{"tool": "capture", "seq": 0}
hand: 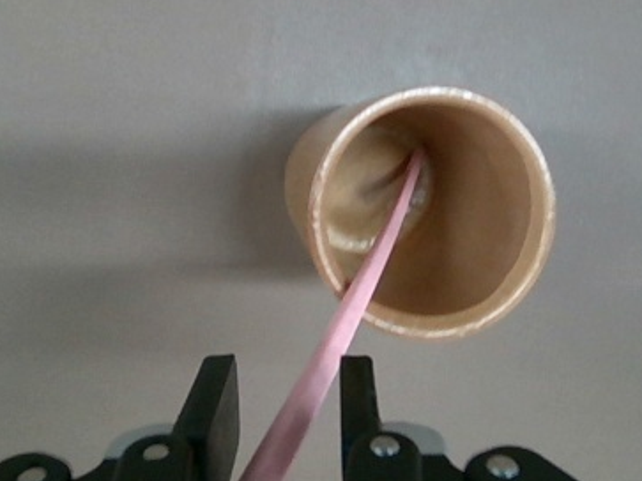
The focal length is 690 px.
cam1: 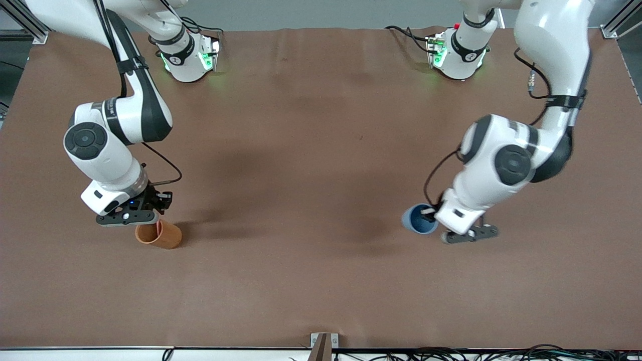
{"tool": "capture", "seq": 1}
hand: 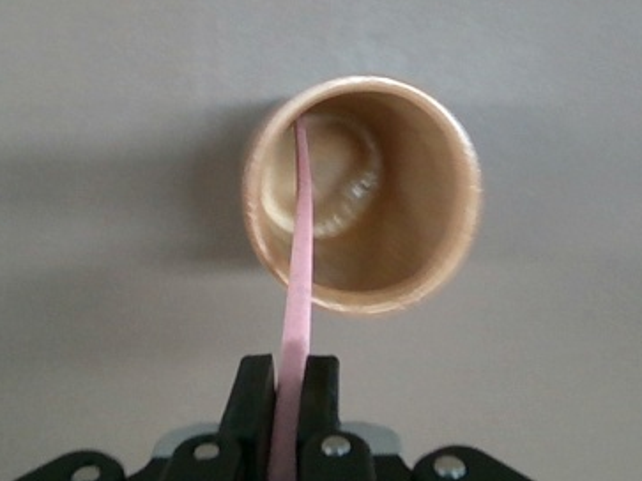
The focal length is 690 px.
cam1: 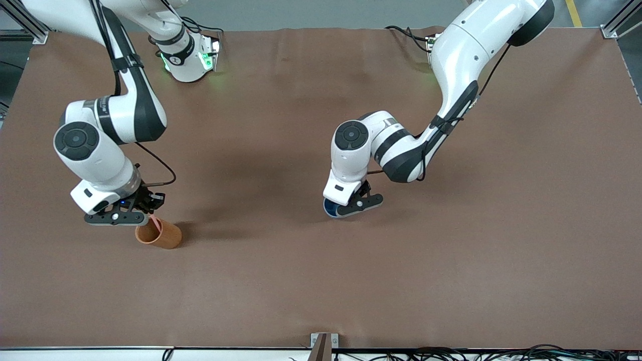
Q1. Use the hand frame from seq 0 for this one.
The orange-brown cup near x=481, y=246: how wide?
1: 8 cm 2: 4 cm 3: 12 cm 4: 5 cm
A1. 1

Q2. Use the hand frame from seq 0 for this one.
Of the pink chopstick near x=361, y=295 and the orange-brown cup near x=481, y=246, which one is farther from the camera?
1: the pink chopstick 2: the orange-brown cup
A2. 2

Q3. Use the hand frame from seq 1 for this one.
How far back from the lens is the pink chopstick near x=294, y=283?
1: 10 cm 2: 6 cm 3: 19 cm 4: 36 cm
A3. 3

